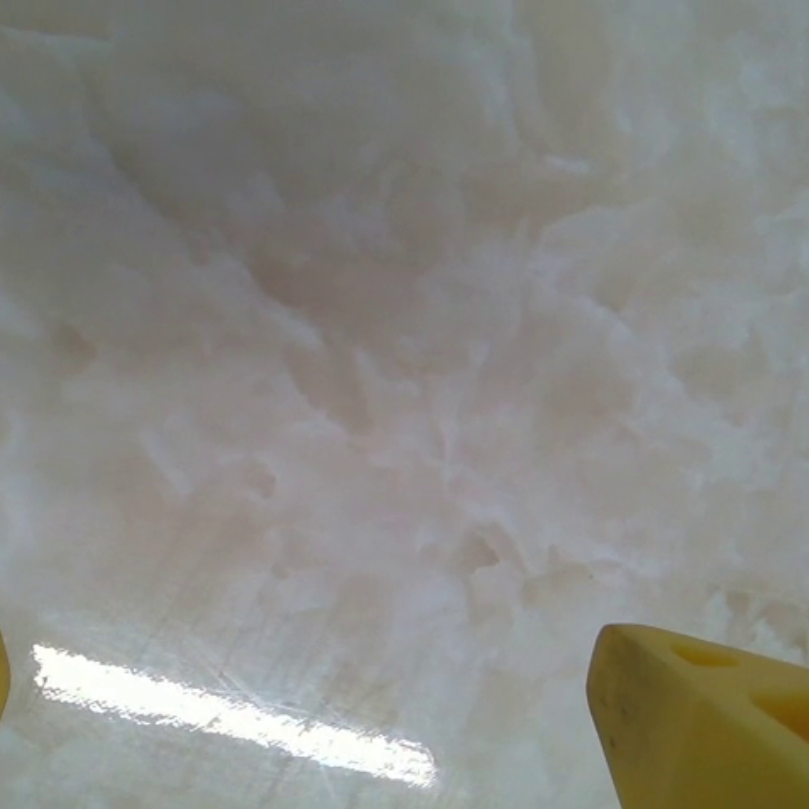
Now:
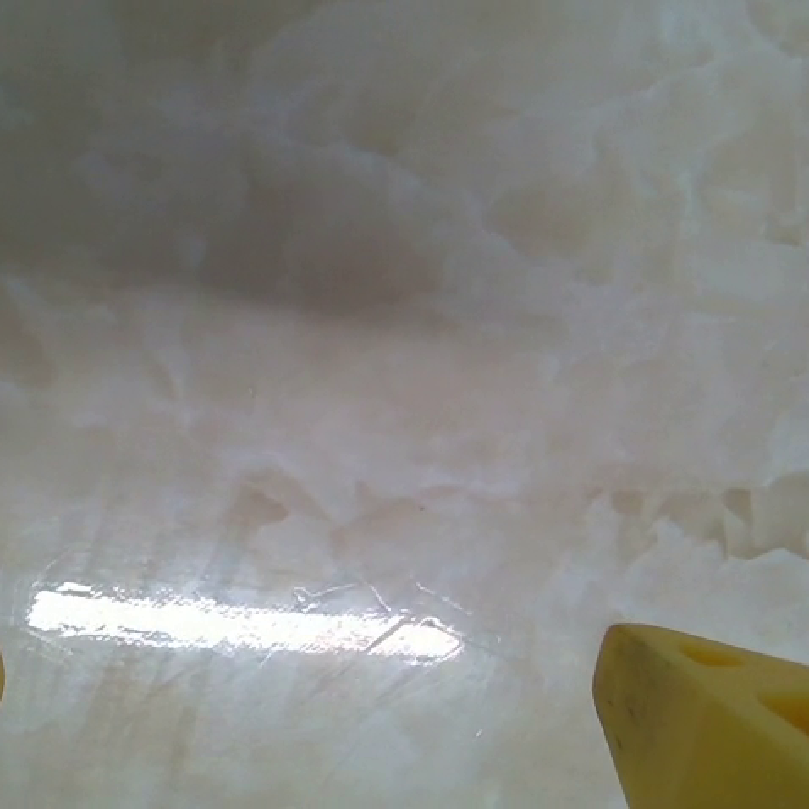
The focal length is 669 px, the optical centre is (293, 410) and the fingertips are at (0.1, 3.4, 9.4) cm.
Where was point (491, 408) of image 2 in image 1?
[651, 506]
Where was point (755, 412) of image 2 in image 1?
out of view
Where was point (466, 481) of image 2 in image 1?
[625, 560]
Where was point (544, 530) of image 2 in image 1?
[674, 612]
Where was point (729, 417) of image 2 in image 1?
out of view
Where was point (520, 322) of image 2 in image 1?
[680, 443]
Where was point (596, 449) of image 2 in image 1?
[720, 553]
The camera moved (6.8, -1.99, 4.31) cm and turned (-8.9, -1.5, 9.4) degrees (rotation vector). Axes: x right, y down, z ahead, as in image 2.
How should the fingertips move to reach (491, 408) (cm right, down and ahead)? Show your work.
Match in image 1: (651, 506)
Lens distortion: small
Without the rotation = (651, 506) rotated by (8.9, 1.5, -9.4) degrees = (675, 341)
Parallax in x = 675 - 491 = 184 px
Pixels from centre = 675 - 293 = 382 px
Depth = (focal length × move right - pixels from centre × move ahead) / parallax = (669 × 6.8 - 382 × 4.31) / 184 = (4549.2 - 1646.42) / 184 = 2902.78 / 184 = 15.8 cm
Right of the camera = (x - centre x) × depth / focal length = (491 - 293) × 15.8 / 669 = 4.7 cm
Down from the camera = (y - centre y) × depth / focal length = (408 - 410) × 15.8 / 669 = 0.0 cm
From the fingertips = (right, down, depth) - fingertips = (4.7, 0.0, 15.8) - (0.1, 3.4, 9.4) = (4.6, -3.4, 6.4) cm
If I closed now, would that point be between the fingertips? no
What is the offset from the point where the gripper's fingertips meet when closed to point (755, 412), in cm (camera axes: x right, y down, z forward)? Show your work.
Match in image 1: out of view, so can't triangulate
Estimated depth ≈ 17.4 cm
Right of the camera ≈ 12.2 cm
Down from the camera ≈ 0.0 cm
From the fingertips = (right, down, depth) - fingertips = (12.2, 0.0, 17.4) - (0.1, 3.4, 9.4) = (12.1, -3.4, 8.0) cm
If I closed now, would that point be between the fingertips? no
